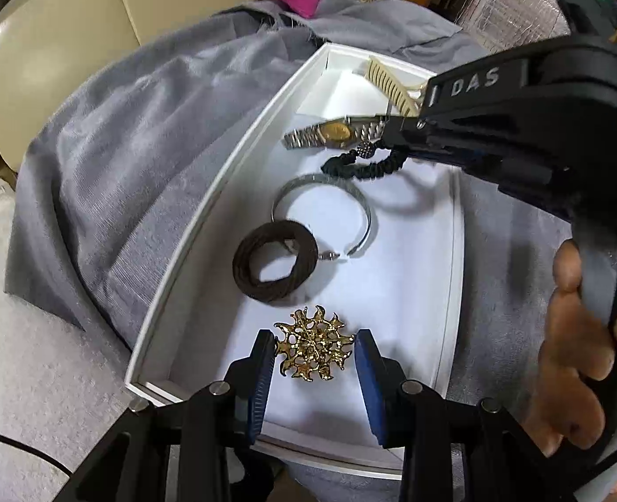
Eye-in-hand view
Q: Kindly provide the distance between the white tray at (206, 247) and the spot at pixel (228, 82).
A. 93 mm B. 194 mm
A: B.
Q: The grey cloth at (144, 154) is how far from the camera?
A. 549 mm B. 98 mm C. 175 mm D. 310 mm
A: C.
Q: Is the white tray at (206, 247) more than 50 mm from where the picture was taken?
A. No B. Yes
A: B.
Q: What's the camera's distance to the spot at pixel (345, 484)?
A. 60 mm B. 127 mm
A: B.
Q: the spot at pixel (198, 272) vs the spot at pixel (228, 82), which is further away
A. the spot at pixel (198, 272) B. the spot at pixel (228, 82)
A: B.
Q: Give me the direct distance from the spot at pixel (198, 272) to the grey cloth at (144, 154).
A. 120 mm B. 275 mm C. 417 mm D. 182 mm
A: A.
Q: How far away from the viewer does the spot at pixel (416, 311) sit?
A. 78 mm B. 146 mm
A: B.
